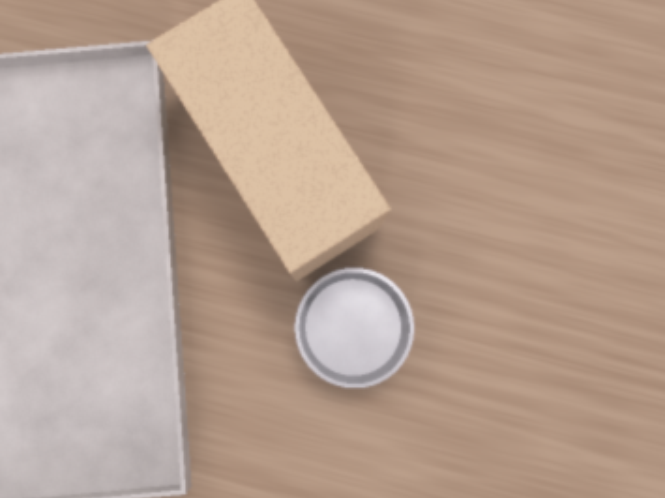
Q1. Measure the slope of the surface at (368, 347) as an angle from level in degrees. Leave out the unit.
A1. 0

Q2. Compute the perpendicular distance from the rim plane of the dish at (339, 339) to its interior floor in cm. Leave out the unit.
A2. 2.2

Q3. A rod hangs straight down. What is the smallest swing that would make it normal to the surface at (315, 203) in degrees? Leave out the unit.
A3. 0

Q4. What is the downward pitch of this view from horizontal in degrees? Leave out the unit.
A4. 85

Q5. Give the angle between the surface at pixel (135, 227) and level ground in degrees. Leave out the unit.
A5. 0

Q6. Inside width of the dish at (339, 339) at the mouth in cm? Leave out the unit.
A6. 6.8

